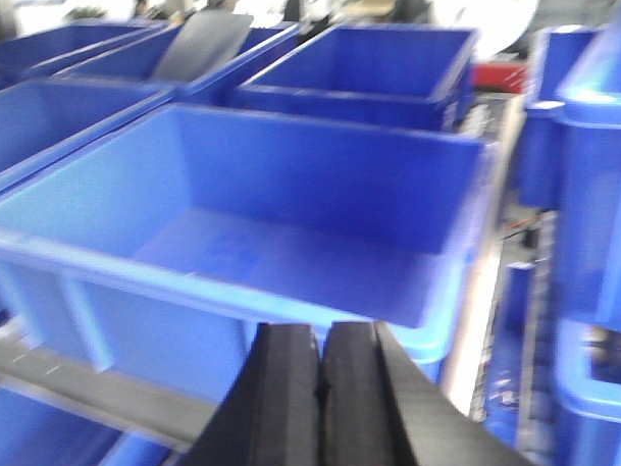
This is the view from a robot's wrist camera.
what depth is pixel (x=503, y=210) at
=> 79.0 cm
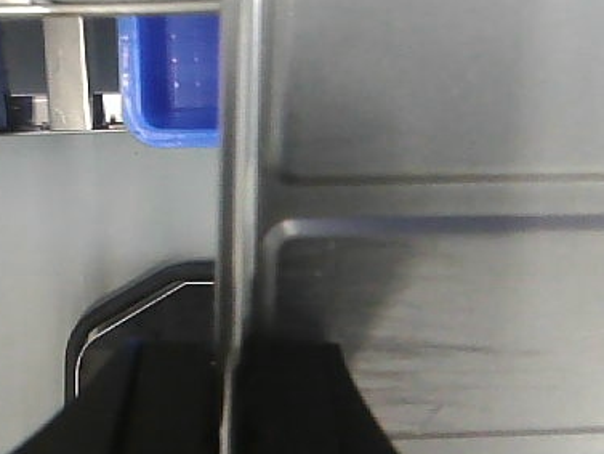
what depth is pixel (x=173, y=7) at
=> 17.5 cm
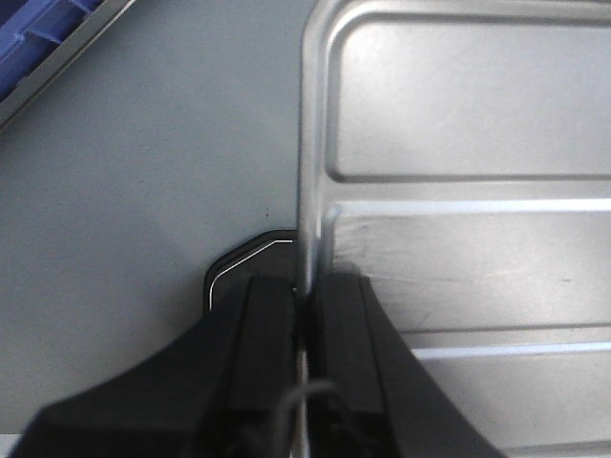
what depth is pixel (x=67, y=364) at
=> 97.5 cm
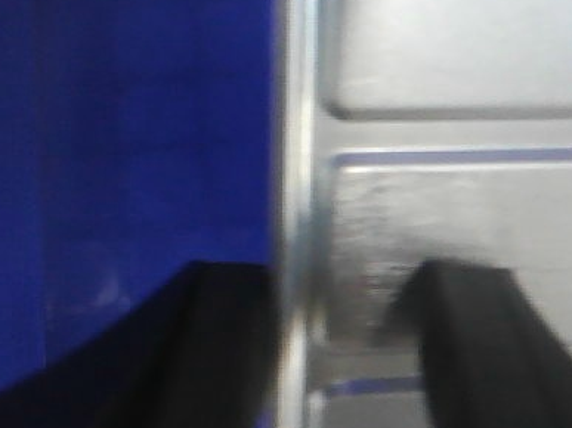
what depth is pixel (x=556, y=303) at
=> 12.9 cm
